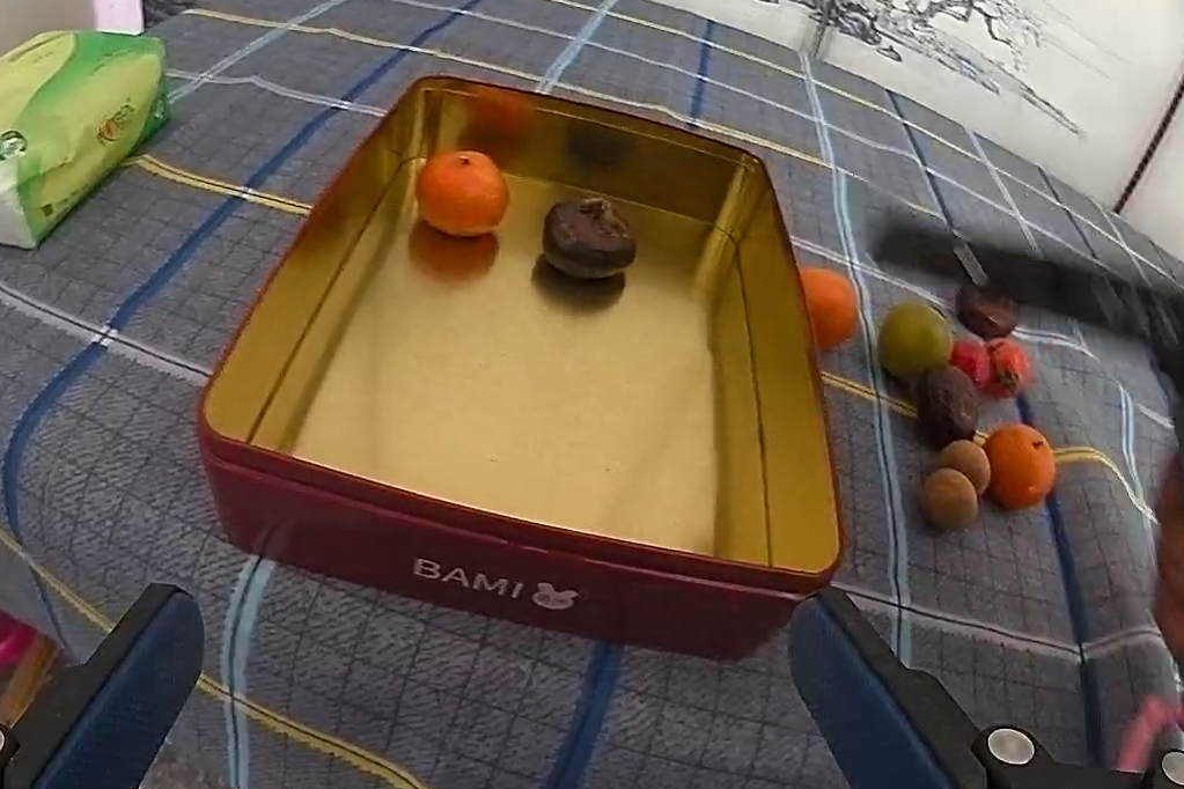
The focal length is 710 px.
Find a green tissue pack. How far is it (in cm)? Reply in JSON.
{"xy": [42, 133], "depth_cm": 26.5}
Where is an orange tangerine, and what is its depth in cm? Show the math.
Location: (460, 193)
Endpoints: (414, 194), (509, 194)
Apparent span = 509 − 414 = 95 px
Real span ≈ 4.1 cm
Depth = focal length × real span / apparent span = 710 × 4.1 / 95 = 30.6 cm
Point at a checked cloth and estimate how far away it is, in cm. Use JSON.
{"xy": [50, 413], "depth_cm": 21.9}
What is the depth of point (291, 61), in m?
0.44
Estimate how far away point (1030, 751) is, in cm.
5.7
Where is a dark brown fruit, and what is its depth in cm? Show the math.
Location: (589, 237)
Endpoints: (543, 239), (634, 239)
Apparent span = 634 − 543 = 91 px
Real span ≈ 4.0 cm
Depth = focal length × real span / apparent span = 710 × 4.0 / 91 = 31.2 cm
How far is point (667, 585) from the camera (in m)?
0.17
